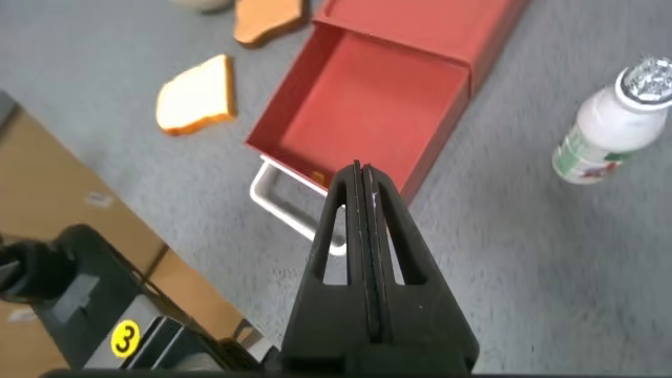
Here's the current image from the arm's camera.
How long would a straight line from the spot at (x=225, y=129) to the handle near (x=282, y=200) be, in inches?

~6.1 in

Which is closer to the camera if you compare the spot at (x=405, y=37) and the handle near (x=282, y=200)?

The spot at (x=405, y=37), it seems.

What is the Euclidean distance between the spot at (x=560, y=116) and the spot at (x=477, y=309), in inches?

Approximately 8.5 in.

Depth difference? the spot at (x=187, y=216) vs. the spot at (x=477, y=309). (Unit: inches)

It's 6.1 in farther away.

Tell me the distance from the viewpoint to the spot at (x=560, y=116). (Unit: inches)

Somewhere near 13.7 in.

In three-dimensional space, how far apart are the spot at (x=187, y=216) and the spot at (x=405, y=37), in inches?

About 14.4 in, straight-line.

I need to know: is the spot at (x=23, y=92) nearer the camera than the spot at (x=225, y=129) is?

No.

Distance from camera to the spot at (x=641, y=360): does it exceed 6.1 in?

Yes.

